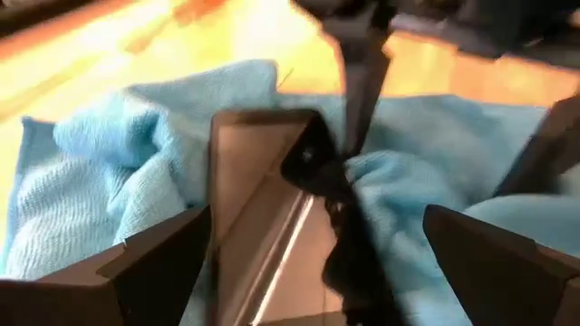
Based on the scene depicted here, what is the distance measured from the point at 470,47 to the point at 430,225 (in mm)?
89

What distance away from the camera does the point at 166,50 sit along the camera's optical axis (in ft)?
1.004

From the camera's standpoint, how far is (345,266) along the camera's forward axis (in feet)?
0.476

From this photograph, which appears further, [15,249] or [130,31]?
[130,31]

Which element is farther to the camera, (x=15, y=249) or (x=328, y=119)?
(x=328, y=119)

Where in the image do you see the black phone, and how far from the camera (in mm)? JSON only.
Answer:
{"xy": [263, 196], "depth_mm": 168}

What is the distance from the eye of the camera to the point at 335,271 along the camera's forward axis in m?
0.144

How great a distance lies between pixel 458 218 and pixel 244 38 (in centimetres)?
30.9

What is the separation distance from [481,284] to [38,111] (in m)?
0.299

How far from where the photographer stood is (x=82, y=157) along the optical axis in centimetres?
17.4

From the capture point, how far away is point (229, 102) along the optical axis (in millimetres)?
214

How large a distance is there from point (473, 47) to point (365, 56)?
52 mm

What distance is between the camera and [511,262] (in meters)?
0.070

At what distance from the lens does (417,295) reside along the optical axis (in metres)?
0.133

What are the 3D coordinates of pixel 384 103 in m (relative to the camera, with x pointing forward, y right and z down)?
(0.239, 0.075, -0.051)

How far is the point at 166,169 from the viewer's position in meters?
0.158

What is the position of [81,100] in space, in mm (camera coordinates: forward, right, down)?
(240, -175, -54)

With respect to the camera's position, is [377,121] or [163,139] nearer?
[163,139]
